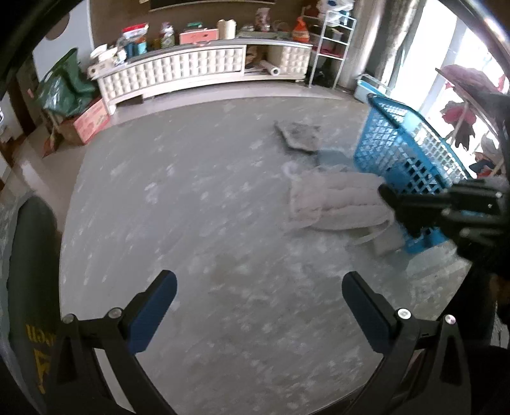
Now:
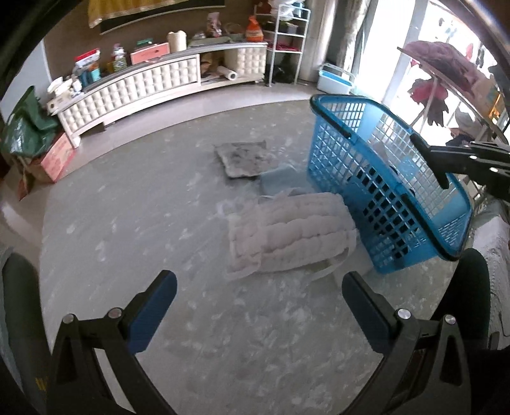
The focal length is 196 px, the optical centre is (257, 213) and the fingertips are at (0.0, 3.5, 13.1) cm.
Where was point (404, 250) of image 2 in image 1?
[434, 227]
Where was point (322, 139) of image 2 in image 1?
[372, 130]
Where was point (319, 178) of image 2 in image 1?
[364, 165]
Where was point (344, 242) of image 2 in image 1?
[386, 214]
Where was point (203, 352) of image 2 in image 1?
[251, 299]
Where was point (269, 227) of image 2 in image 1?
[327, 190]
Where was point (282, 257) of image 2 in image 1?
[335, 217]
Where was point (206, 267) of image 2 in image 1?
[264, 217]
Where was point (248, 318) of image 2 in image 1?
[299, 268]
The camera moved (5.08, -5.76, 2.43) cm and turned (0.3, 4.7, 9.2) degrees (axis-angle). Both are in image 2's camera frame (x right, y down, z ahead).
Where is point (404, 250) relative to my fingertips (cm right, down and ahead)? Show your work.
Match in image 1: (434, 227)
Lens distortion: too large to triangulate
Depth ~ 16.8 cm
Right of the camera ~ 16.4 cm
Down from the camera ~ 4.0 cm
From the fingertips = (right, down, depth) - fingertips = (16.4, 4.0, 16.8) - (0.0, 3.5, 13.1) = (16.4, 0.5, 3.7) cm
Between the fingers? no
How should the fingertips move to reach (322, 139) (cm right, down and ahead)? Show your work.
Match in image 1: (372, 130)
Lens distortion: too large to triangulate
Depth ~ 23.6 cm
Right of the camera ~ 8.6 cm
Down from the camera ~ -9.7 cm
From the fingertips = (right, down, depth) - fingertips = (8.6, -9.7, 23.6) - (0.0, 3.5, 13.1) = (8.6, -13.2, 10.5) cm
Between the fingers? no
